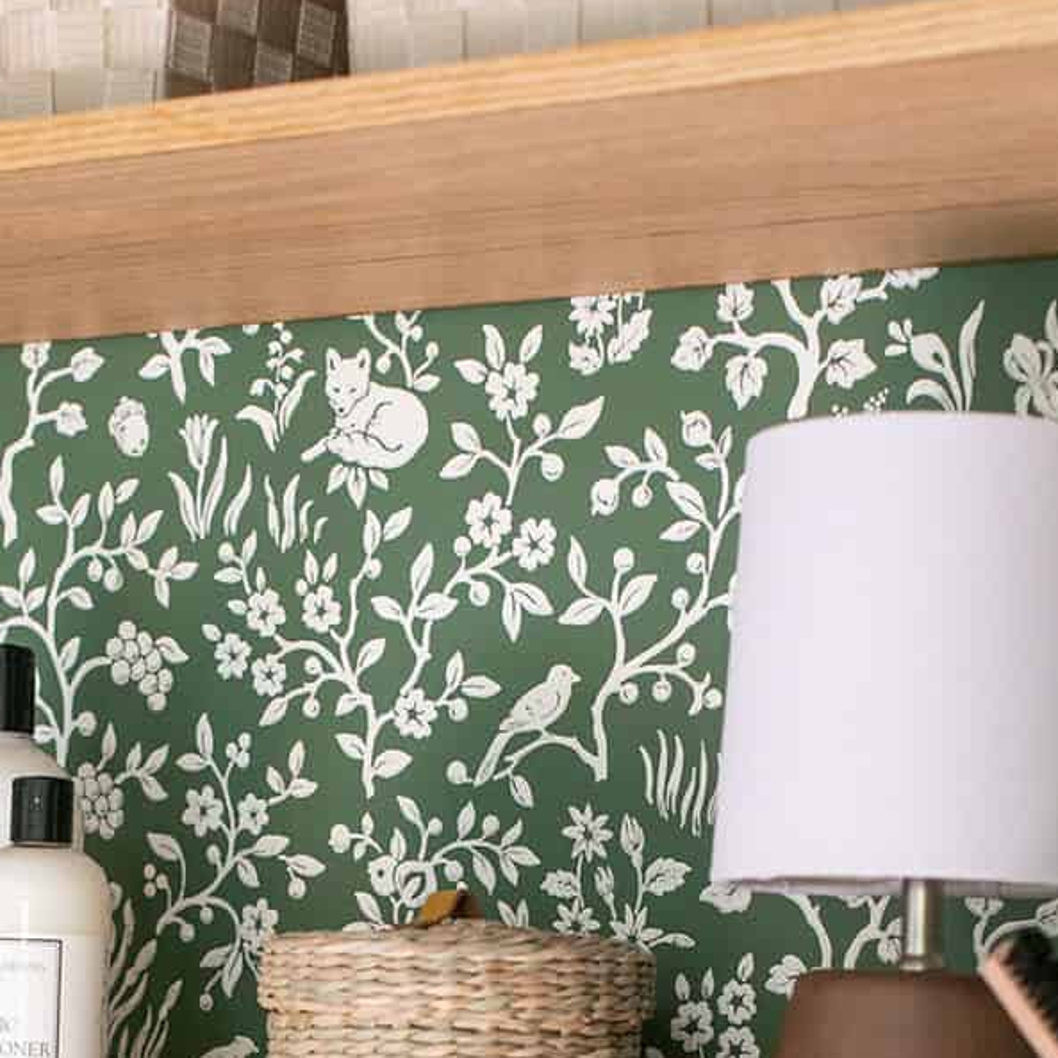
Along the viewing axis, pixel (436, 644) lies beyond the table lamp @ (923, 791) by 0.33 m.
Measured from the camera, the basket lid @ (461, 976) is 1.73 m away.
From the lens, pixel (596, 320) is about 1.92 m away.
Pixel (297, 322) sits 2.00 m from the camera.
